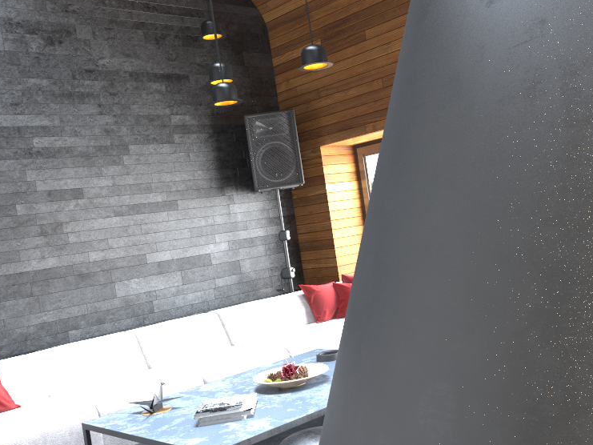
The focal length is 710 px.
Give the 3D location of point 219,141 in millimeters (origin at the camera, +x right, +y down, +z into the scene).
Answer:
(-708, -751, 6627)

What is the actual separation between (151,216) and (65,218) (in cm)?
75

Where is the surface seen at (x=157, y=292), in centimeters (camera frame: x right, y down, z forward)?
(-117, 59, 605)

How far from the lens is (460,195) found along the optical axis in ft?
1.91

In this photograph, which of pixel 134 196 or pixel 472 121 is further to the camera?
pixel 134 196

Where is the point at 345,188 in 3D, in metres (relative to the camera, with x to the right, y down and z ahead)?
(0.48, -0.33, 6.93)

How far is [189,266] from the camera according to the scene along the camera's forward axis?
6278mm

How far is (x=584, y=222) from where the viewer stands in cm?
48

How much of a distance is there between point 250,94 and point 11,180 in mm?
2448

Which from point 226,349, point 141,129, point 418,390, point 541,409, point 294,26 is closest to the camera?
point 541,409

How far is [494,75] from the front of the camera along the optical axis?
58cm

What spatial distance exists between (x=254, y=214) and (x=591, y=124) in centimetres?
634

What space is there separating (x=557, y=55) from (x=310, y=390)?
3.08 meters

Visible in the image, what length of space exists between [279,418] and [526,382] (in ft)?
8.74

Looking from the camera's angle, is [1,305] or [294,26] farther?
[294,26]

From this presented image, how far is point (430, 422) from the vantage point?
0.55 meters

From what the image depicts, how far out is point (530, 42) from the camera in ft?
1.81

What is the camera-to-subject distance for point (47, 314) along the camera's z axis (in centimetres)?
543

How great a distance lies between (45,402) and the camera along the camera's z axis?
4156 mm

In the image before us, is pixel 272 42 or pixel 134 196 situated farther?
pixel 272 42

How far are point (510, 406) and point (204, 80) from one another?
6.34 metres

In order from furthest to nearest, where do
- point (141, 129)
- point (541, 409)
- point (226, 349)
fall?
point (141, 129) → point (226, 349) → point (541, 409)

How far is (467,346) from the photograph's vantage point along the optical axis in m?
0.54
